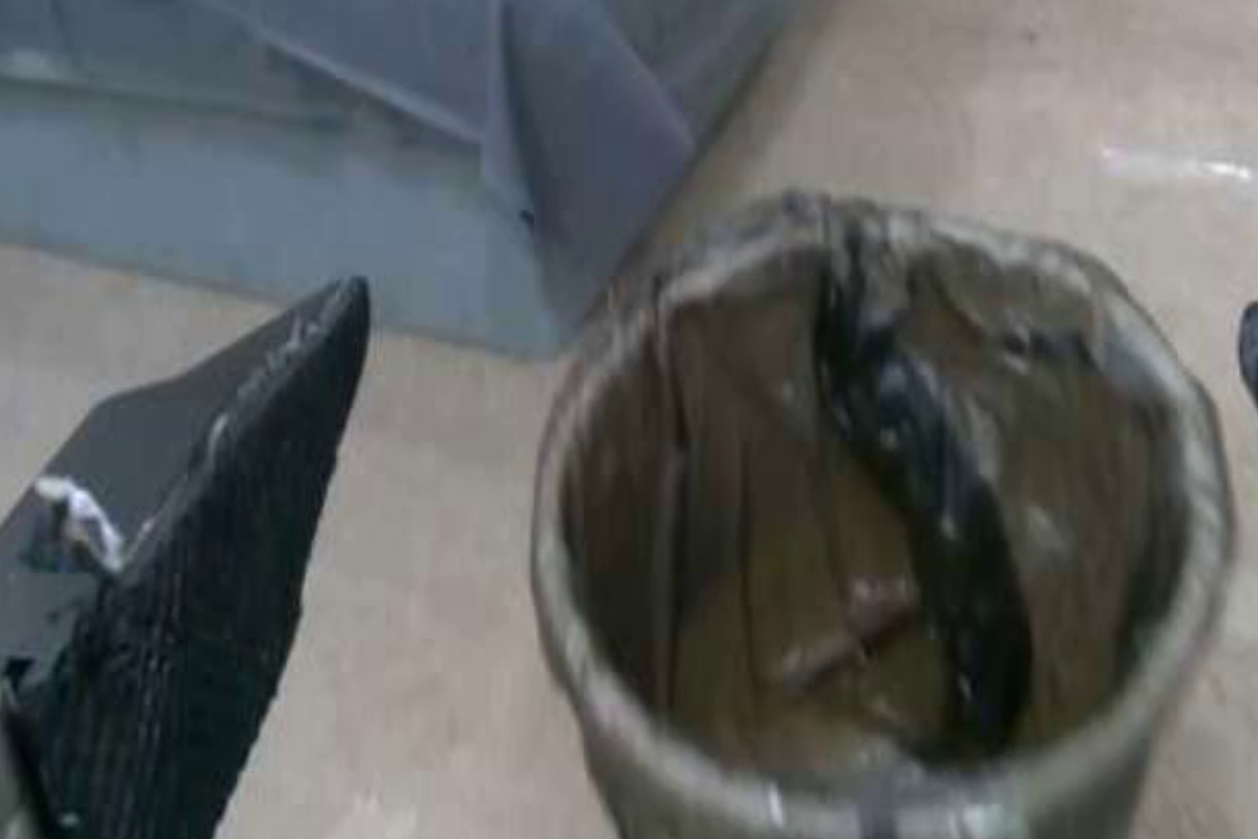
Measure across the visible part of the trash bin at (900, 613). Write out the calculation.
Real span ~ 21.2 cm
Edge pixels: (532, 545), (1191, 667)
Apparent span = sqrt((1191 - 532)**2 + (667 - 545)**2) = 670 px
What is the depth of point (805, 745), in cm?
56.8
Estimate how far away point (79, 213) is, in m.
1.05
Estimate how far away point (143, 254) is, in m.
1.03
